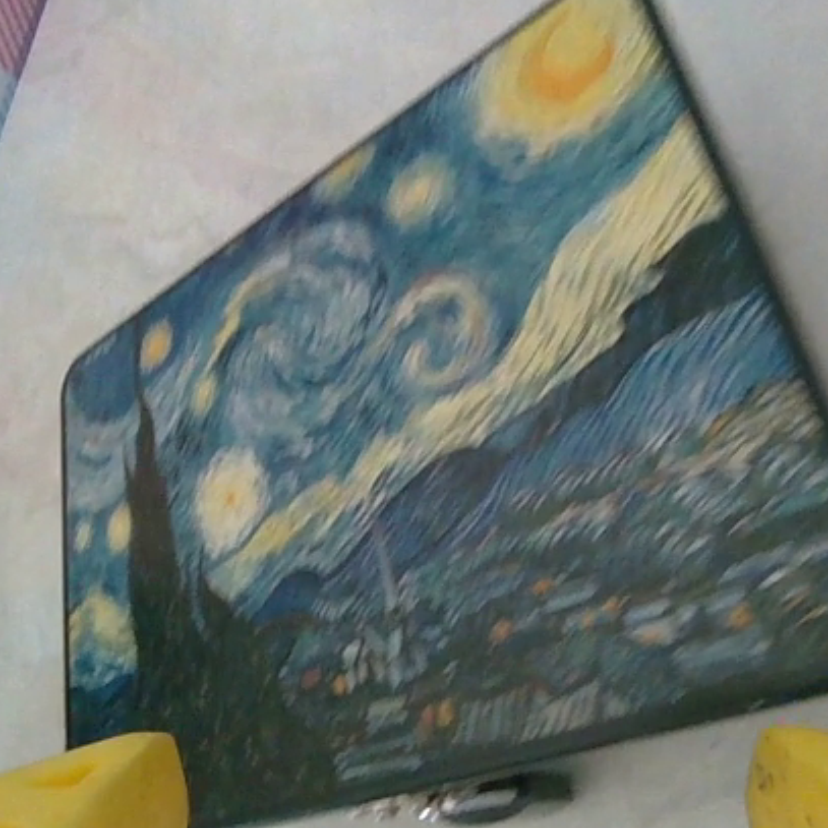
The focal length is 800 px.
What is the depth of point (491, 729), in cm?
17.0
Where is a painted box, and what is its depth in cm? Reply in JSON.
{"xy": [481, 448], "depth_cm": 18.6}
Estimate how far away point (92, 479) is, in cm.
27.8
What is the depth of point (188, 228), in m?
0.434
